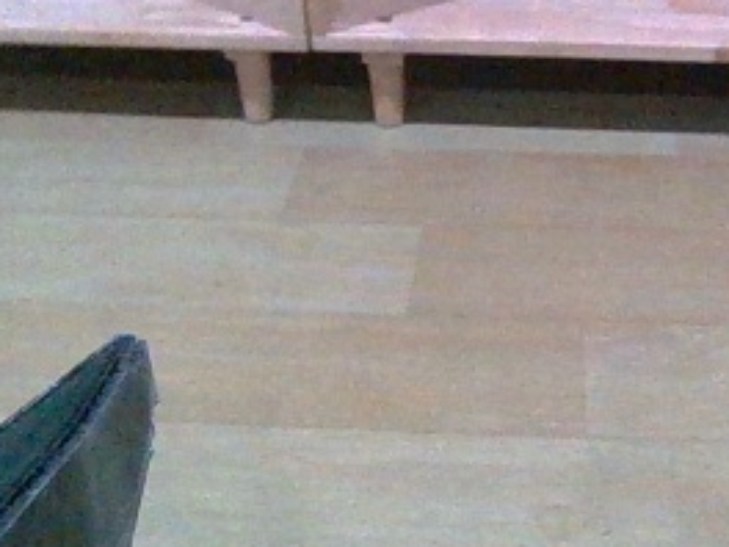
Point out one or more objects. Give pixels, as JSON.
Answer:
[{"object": "shelf", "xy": [586, 26]}]

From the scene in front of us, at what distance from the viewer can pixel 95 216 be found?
1049 mm

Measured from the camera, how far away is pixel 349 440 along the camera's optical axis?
2.688ft

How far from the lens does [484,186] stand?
3.392ft

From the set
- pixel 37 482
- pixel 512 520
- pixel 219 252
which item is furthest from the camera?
pixel 219 252

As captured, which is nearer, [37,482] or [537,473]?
[37,482]

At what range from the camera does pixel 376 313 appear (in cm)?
91.9

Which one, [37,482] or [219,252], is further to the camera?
[219,252]

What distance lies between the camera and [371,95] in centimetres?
118.1

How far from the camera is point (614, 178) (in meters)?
1.028

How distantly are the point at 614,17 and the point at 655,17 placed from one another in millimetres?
43

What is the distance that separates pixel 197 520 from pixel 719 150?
604 millimetres

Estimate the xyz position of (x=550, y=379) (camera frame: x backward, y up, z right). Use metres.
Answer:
(-0.844, -0.080, 0.143)

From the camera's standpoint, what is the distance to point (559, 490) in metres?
0.764

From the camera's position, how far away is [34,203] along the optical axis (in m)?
1.072

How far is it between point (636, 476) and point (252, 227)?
16.64 inches

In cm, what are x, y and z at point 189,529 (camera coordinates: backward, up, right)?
(-77.0, -16.6, -11.3)

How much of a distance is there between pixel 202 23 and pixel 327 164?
0.654ft
